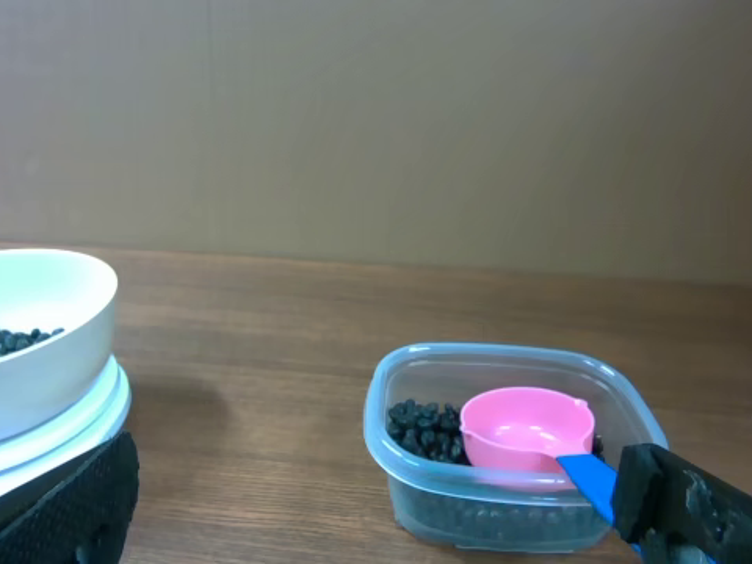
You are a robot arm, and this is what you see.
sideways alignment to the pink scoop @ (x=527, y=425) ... 9 centimetres to the right
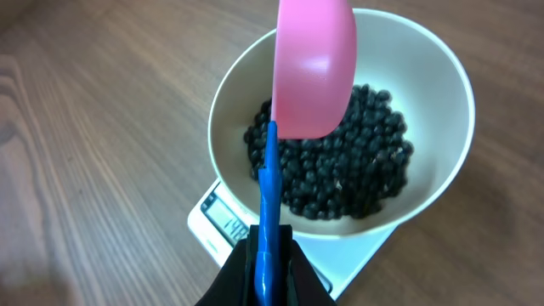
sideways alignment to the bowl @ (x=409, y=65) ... 10 centimetres to the right
